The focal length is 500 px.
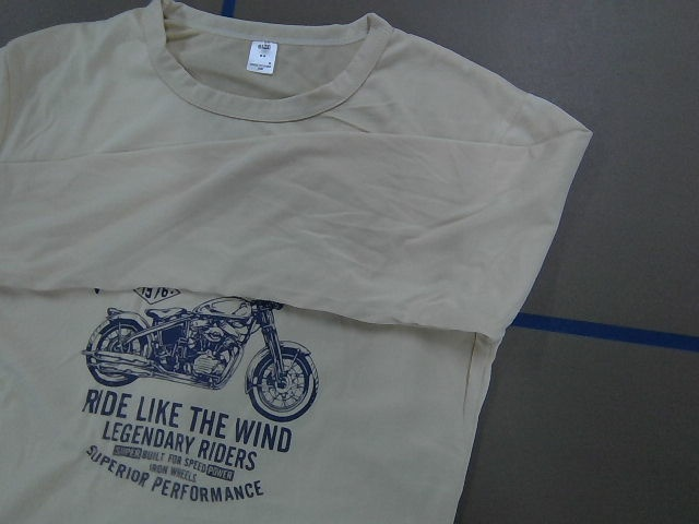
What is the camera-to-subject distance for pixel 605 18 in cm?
37.1

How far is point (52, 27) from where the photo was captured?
41.0cm

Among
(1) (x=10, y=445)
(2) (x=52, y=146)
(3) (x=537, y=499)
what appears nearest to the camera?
(3) (x=537, y=499)

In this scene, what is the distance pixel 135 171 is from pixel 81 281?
3.59 inches

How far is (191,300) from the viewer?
1.206 ft

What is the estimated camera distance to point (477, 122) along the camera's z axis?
0.37 meters

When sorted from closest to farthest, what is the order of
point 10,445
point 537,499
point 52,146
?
point 537,499
point 10,445
point 52,146

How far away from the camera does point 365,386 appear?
348 mm

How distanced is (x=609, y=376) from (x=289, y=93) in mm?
305

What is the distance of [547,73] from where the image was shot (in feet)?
1.21

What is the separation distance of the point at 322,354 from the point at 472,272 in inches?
4.66

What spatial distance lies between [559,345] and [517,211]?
96mm

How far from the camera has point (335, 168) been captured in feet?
1.22

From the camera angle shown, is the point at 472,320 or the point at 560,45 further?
the point at 560,45

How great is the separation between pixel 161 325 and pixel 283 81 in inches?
8.09

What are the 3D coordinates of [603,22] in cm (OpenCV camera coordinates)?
(18.6, -17.6, 37.1)

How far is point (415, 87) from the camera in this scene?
37.5cm

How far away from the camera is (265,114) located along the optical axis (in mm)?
385

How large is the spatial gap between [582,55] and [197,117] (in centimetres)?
29.2

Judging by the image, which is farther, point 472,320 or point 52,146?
point 52,146

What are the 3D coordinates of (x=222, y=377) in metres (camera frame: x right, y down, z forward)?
(-0.092, 0.083, 0.360)

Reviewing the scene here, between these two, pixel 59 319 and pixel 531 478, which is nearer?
pixel 531 478

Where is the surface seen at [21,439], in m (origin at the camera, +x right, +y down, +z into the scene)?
(-0.240, 0.131, 0.367)
